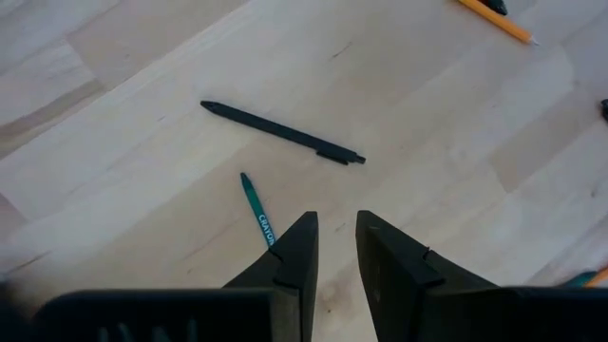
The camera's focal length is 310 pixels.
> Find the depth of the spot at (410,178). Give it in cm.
28.8 centimetres
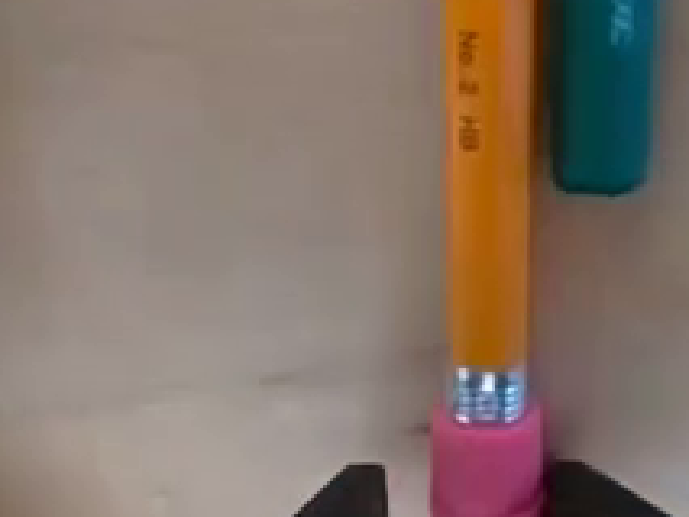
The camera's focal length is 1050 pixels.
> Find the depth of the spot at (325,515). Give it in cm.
8.7 centimetres
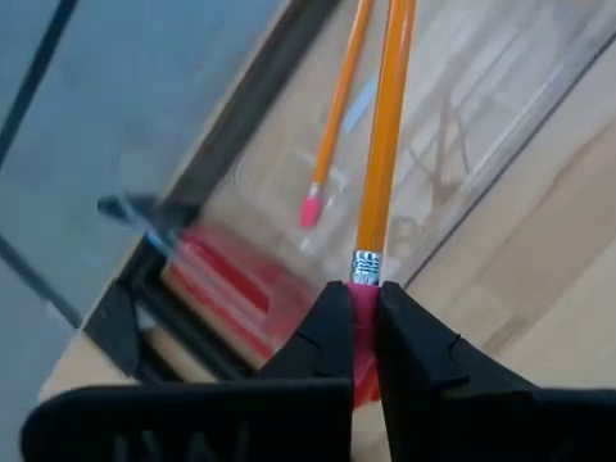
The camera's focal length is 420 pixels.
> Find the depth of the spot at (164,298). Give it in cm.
33.4 centimetres
